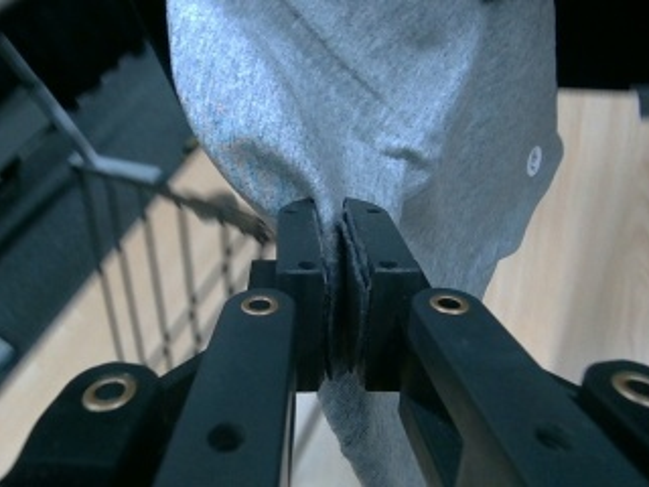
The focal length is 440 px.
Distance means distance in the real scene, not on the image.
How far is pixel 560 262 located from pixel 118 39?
96.87 inches

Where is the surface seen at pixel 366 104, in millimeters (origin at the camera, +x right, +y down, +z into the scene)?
(15, -51, 163)

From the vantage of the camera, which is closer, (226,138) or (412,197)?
(226,138)

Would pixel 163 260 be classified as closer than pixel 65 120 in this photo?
Yes

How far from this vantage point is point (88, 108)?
2.093 m

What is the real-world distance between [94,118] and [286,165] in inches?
88.63

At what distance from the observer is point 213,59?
129 millimetres

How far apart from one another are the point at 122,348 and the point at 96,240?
1222 millimetres

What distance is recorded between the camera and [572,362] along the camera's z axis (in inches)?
12.74

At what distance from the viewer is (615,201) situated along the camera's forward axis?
403 mm

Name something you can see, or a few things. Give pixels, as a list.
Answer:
- black wire rack (163, 274)

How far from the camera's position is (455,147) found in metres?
0.183

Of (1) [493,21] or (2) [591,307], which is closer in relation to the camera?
(1) [493,21]

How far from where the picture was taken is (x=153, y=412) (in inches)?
2.34

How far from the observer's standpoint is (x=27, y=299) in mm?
1356

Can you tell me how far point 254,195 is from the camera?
0.128m

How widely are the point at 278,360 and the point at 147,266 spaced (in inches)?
17.37

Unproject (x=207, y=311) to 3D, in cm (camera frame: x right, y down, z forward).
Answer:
(-11.1, 6.5, 41.3)
